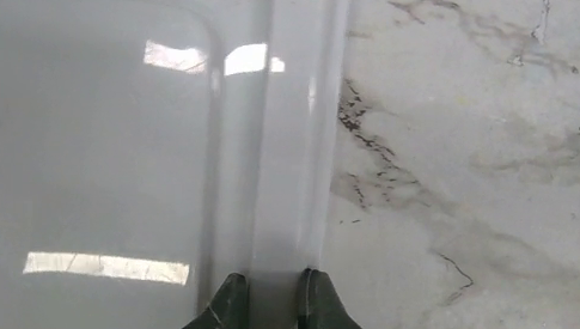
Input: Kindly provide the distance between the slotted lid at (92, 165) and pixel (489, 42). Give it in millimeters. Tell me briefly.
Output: Around 116 millimeters, point to point.
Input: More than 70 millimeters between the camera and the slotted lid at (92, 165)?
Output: Yes
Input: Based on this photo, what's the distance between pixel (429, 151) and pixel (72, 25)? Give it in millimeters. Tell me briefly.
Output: About 104 millimeters, straight-line.
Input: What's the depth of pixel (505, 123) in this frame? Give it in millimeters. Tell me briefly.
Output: Pixel (505, 123) sits about 154 millimeters away.
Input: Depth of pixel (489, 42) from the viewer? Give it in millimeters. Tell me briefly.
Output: Its depth is about 152 millimeters.
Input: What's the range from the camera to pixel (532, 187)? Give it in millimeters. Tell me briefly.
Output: About 155 millimeters from the camera.
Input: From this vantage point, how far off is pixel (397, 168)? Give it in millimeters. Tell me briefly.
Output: It's 155 millimeters away.
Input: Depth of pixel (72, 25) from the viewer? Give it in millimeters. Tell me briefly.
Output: Maybe 138 millimeters.
